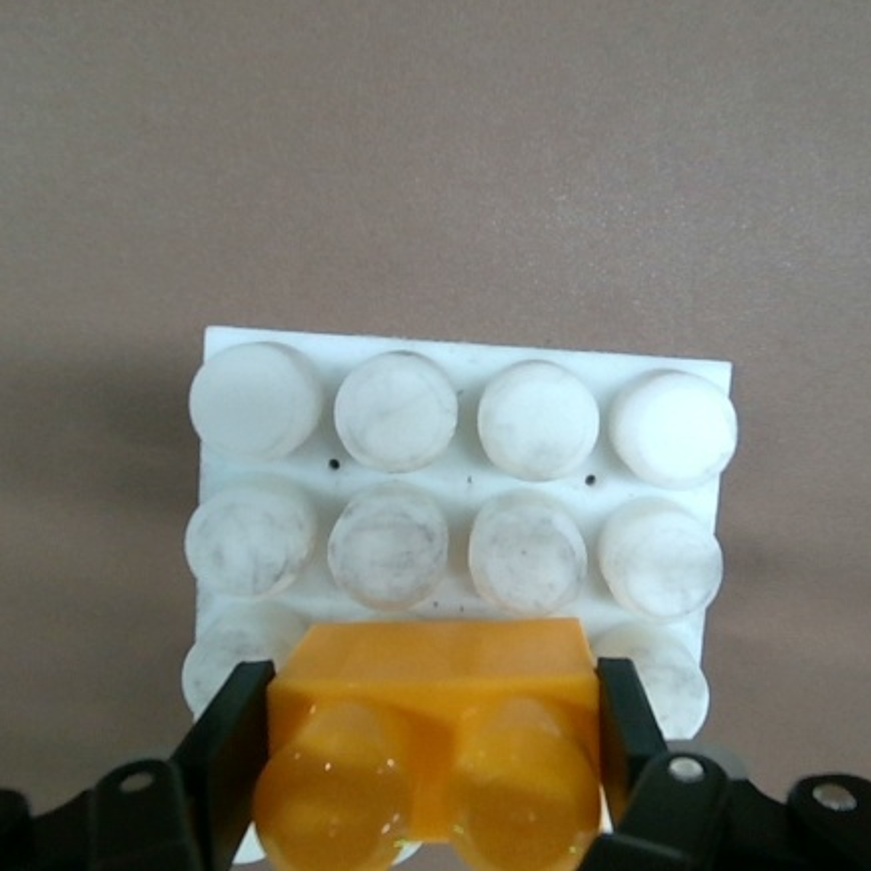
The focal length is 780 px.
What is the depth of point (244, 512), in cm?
17.5
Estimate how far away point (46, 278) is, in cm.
18.6
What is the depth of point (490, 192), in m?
0.188
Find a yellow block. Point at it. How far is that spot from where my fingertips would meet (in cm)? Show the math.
Where the fingertips would meet: pixel (437, 692), depth: about 16.4 cm
Yellow block: pixel (434, 740), depth: about 13.6 cm
Forward = object depth - fingertip depth = 13.6 - 16.4 = -2.8 cm
Right of the fingertips: about 0.1 cm
Down from the fingertips: about -0.2 cm
Distance = sqrt(forward^2 + right^2 + down^2) = sqrt((-2.8)^2 + 0.1^2 + (-0.2)^2) = 2.8 cm
